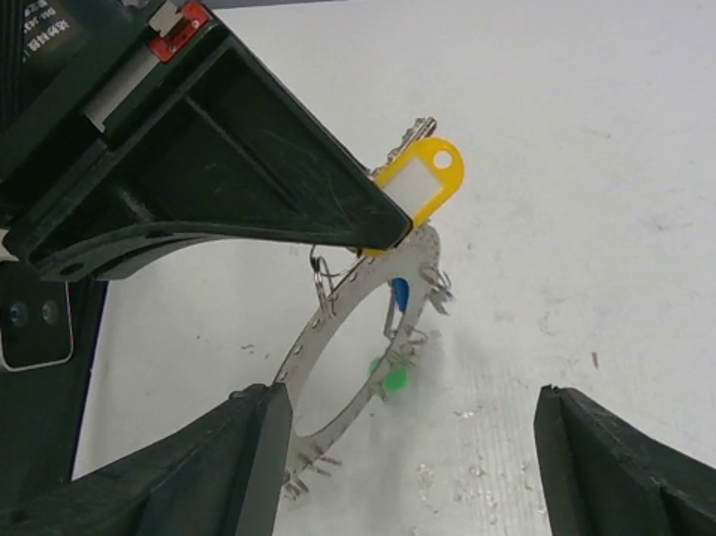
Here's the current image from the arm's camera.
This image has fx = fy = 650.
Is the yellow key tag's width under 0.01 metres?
No
